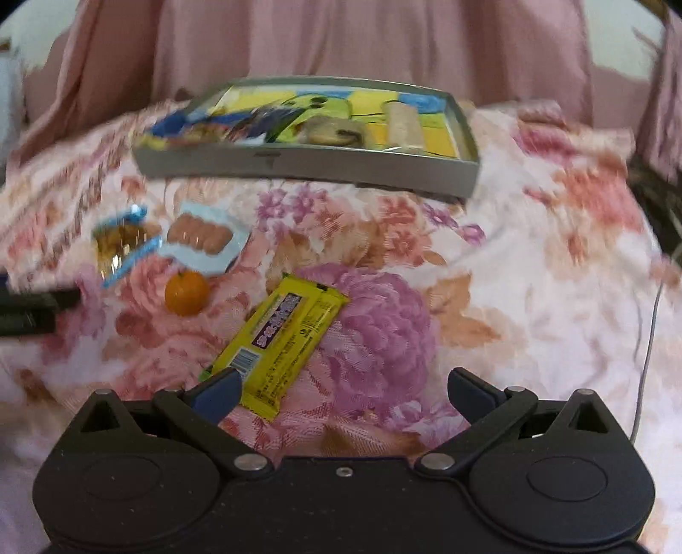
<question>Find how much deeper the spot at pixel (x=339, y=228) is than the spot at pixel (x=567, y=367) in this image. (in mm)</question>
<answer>85 mm</answer>
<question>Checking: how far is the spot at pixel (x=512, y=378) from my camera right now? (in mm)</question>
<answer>185 mm</answer>
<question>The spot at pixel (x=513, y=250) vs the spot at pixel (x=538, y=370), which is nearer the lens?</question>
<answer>the spot at pixel (x=538, y=370)</answer>
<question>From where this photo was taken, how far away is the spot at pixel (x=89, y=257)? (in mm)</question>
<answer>245 mm</answer>
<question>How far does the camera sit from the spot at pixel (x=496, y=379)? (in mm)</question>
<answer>185 mm</answer>
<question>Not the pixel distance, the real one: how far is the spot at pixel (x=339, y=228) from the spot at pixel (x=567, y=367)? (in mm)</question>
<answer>215 mm</answer>
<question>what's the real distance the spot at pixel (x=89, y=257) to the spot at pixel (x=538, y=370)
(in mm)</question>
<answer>408 mm</answer>
